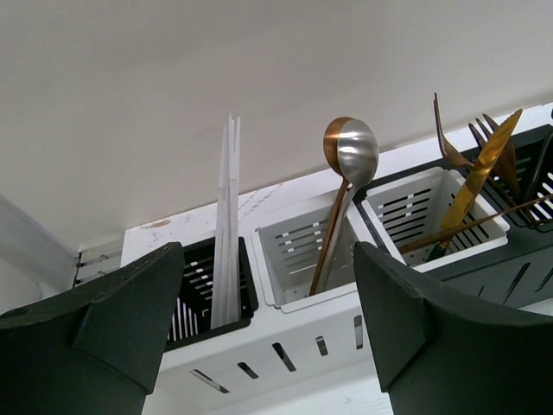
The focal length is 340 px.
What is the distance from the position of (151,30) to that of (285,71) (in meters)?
0.143

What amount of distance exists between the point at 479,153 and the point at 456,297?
0.217 metres

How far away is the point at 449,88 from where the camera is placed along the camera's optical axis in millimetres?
448

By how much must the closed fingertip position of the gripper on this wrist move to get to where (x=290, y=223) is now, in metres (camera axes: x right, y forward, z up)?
(0.016, 0.142, 0.007)

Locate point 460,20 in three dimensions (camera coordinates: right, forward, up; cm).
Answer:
(20.6, 38.0, 21.8)

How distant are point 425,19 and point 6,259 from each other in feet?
2.131

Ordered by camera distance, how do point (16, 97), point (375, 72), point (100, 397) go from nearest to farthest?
1. point (100, 397)
2. point (16, 97)
3. point (375, 72)

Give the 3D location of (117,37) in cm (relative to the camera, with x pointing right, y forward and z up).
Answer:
(-15.4, 31.9, 16.6)

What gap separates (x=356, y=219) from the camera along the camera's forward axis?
0.272 meters

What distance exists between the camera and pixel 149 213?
0.495m

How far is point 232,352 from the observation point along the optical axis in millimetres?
233

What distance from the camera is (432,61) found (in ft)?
1.353

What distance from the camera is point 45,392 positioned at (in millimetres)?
65

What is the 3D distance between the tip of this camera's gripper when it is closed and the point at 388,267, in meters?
0.058

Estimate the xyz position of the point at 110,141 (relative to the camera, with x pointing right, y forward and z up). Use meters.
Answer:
(-0.200, 0.398, 0.084)

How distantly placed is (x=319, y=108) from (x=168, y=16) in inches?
7.79

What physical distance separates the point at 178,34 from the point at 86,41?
0.085m

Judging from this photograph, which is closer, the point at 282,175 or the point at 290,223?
the point at 290,223

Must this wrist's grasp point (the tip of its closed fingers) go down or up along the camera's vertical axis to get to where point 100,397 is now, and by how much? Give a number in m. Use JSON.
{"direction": "down", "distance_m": 0.029}

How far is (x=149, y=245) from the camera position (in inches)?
18.84

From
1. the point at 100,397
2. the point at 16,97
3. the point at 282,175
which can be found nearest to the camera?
the point at 100,397

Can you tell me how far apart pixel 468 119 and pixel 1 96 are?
582mm

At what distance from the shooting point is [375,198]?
0.287 metres

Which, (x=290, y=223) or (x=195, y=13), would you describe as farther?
(x=195, y=13)

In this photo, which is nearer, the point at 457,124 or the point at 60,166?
the point at 60,166

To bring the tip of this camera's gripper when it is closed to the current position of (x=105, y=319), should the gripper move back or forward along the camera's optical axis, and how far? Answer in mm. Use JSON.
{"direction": "back", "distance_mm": 66}

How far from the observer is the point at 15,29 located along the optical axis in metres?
0.298
